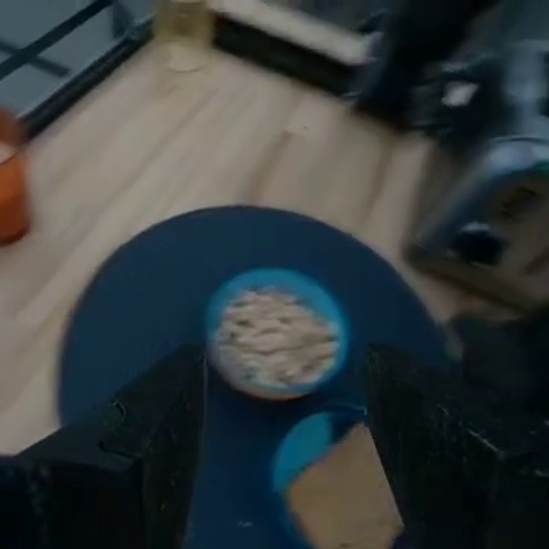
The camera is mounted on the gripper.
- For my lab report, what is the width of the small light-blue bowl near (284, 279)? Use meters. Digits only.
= 0.124
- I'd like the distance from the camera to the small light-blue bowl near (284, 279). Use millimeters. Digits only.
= 460
